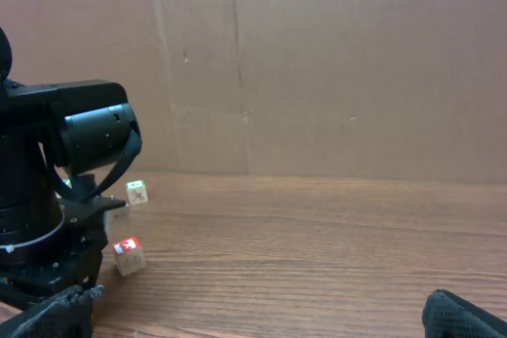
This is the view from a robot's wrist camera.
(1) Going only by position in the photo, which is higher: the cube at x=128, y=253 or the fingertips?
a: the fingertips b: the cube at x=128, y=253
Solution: b: the cube at x=128, y=253
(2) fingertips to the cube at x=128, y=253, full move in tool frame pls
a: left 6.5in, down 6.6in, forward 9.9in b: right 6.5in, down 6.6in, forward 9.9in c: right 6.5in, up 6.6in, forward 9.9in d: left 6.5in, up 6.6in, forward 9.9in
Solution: a: left 6.5in, down 6.6in, forward 9.9in
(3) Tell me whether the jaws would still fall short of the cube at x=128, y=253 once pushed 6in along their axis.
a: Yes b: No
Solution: a: Yes
